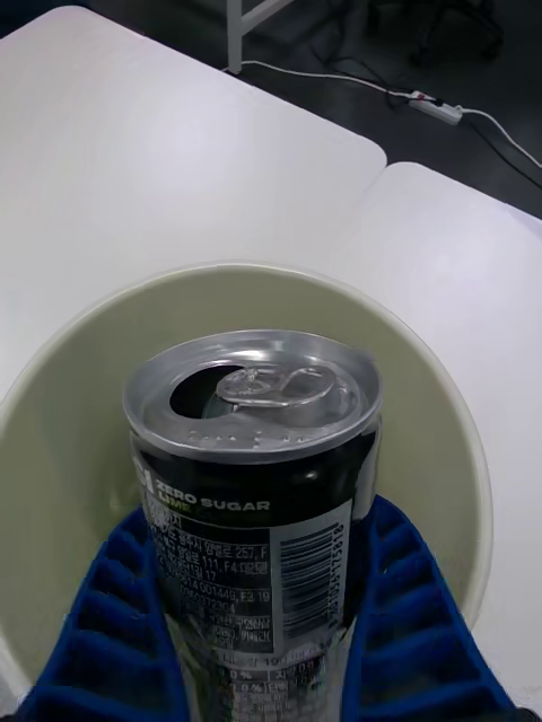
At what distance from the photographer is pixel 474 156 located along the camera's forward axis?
177.5 cm

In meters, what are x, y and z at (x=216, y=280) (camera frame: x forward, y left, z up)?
(0.227, 0.027, 0.043)

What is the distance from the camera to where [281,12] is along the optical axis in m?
2.19

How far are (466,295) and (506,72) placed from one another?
213.4 centimetres

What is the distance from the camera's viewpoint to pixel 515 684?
341 mm

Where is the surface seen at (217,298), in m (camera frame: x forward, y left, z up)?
(0.234, 0.027, 0.034)

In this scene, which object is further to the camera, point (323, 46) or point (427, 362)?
point (323, 46)

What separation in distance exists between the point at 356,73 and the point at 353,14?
18.83 inches

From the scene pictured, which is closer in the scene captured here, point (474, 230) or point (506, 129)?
point (474, 230)

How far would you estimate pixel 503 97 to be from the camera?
1.93 meters

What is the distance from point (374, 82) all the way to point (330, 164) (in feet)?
5.72

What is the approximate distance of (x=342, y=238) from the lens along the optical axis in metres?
0.53

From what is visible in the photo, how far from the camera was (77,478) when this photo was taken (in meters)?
0.23

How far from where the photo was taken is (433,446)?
210 millimetres

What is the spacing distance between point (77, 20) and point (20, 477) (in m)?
0.80

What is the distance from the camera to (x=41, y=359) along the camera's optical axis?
0.20 m

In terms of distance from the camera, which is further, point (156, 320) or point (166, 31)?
point (166, 31)

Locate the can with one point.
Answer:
(254, 496)
